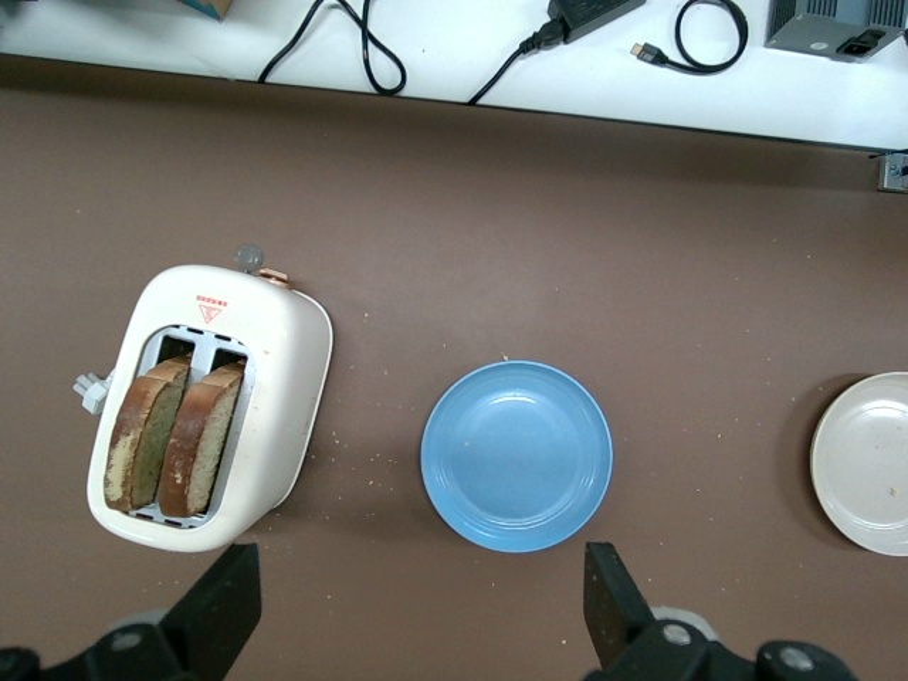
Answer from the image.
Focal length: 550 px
Query: How far do I need to slide sideways to line up with the blue plate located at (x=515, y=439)? Reply in plain English.
Result: Probably 7 cm to the right.
Query: Move the end effector until it points at the white toaster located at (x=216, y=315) — how far in each direction, sideways and vertical? Reply in plain English.
Result: Adjust 18 cm to the left and 6 cm up.
Query: Still short of the bread slice located at (x=206, y=410) after the jaws advance 37 cm straight ahead?
Result: nope
Query: Is the bread slice located at (x=206, y=410) positioned to the left or right of the gripper in this frame? Reply in plain English.
Result: Should be left.
